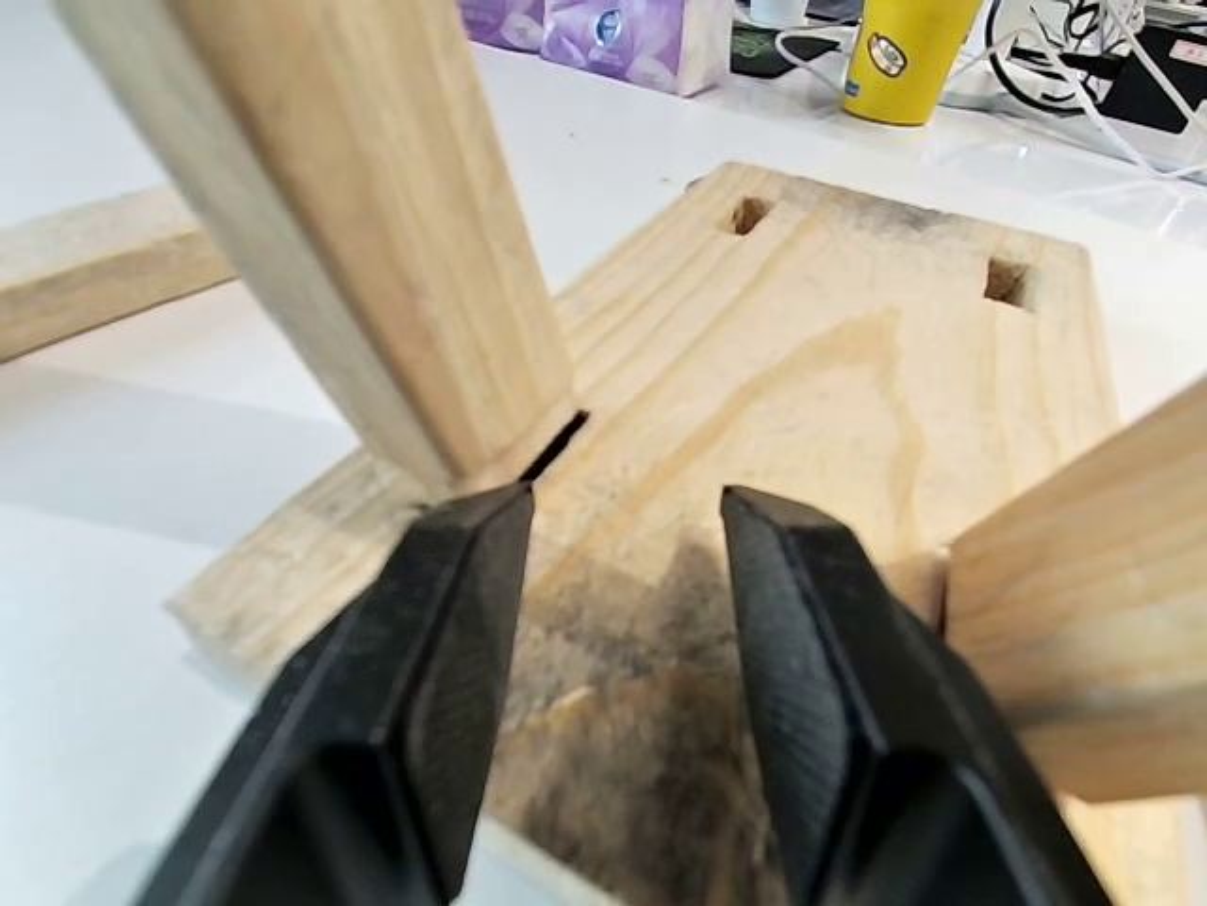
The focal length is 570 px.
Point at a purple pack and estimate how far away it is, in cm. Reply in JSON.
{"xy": [668, 46], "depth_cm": 38.8}
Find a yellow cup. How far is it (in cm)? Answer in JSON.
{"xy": [908, 46], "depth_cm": 39.1}
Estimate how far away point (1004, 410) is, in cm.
14.1
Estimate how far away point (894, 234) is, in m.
0.203
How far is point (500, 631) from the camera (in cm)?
7.6
